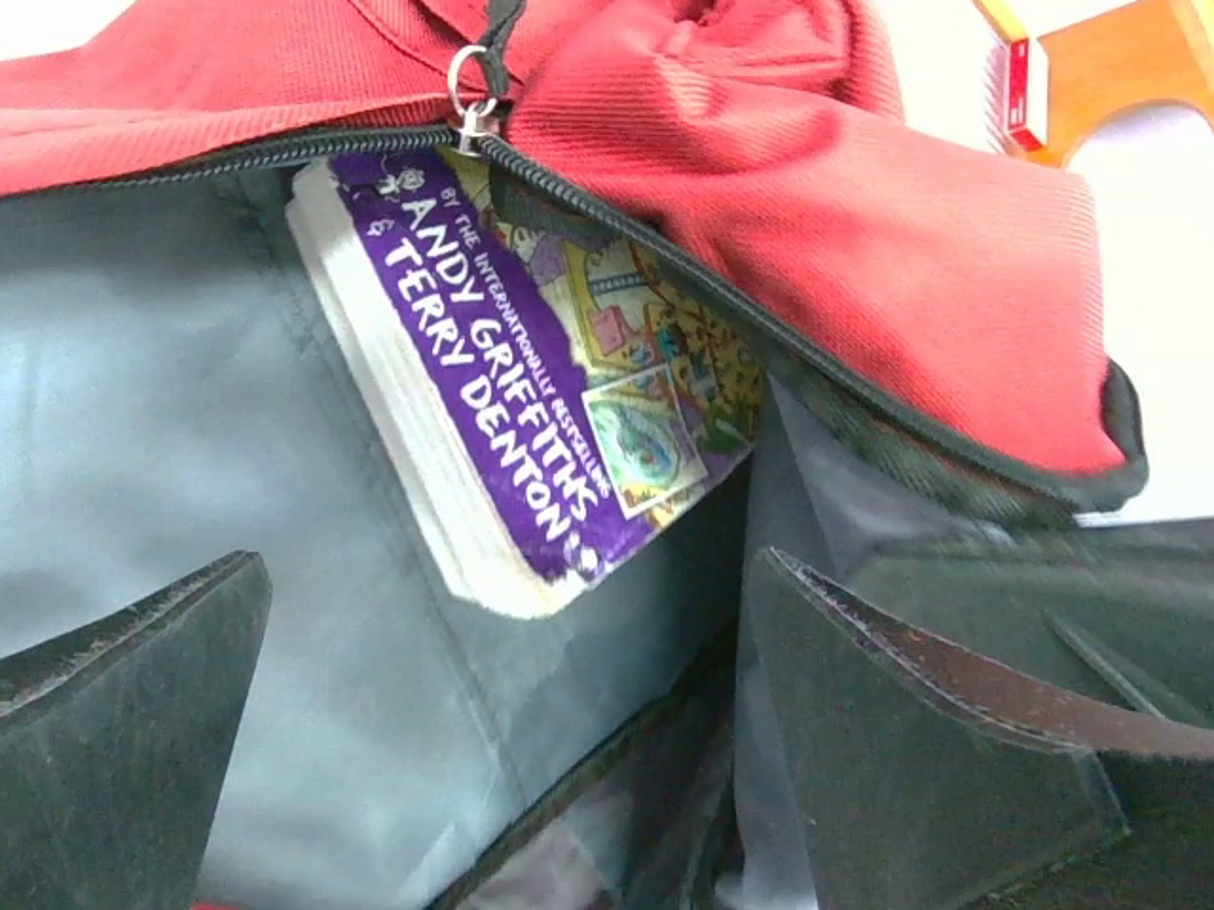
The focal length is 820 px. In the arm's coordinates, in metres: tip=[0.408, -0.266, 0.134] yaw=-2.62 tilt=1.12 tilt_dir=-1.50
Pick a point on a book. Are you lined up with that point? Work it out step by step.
Book: pixel (530, 380)
Spot straight below the gripper: (275, 554)
Offset right in the picture ≈ 0.052 m
Offset up in the picture ≈ 0.047 m
Picture right, in the arm's axes = (cos(yaw), sin(yaw)) = (cos(-2.62), sin(-2.62)) = (-0.867, -0.498)
Picture up, in the arm's axes = (-sin(yaw), cos(yaw)) = (0.498, -0.867)
Move = offset right × picture right + offset up × picture up = 0.052 × (-0.867, -0.498) + 0.047 × (0.498, -0.867) = (-0.022, -0.067) m
New position = tip + move = (0.408, -0.266) + (-0.022, -0.067) = (0.386, -0.333) m
Distance to move = √((-0.022)² + (-0.067)²) = 0.071 m
Lined up (within 0.02 m)? 0.071 ≥ 0.02, so no
